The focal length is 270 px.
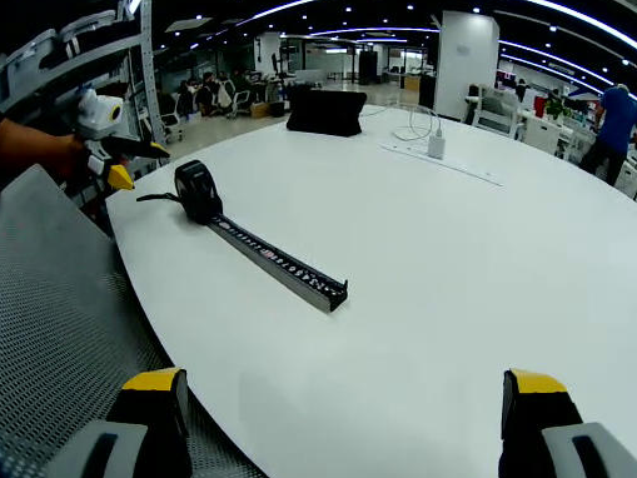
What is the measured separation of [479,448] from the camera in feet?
0.393

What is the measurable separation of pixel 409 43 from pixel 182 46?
17.492ft

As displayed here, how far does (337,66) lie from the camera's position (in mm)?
5389

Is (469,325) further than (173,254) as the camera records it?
No

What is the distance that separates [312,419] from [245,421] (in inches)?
1.96

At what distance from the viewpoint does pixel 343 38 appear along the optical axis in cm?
524.7

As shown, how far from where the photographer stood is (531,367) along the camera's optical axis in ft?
0.531

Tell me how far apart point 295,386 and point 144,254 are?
28.9 cm

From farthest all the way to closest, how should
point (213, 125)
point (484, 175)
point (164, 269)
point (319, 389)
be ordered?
point (213, 125) → point (484, 175) → point (164, 269) → point (319, 389)

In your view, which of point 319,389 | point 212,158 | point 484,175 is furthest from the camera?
point 212,158

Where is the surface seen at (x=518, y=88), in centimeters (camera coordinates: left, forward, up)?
(-376.9, 341.7, 300.3)

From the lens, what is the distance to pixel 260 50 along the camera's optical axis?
5084 mm

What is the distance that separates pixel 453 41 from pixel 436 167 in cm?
536.7

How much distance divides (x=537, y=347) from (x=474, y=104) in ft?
12.794

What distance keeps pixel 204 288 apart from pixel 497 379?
30.0 centimetres

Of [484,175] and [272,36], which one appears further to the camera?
[272,36]

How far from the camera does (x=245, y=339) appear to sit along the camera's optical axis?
0.217 metres

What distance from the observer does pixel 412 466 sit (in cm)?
12.2

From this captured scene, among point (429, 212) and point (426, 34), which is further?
point (426, 34)

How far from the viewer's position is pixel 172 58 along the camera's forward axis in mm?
4371

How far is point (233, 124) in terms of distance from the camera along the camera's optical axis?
13.457ft

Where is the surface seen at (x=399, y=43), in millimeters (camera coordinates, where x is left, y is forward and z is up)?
(-1863, 4971, 4816)

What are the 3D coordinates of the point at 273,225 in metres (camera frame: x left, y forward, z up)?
(0.061, 0.356, 0.018)
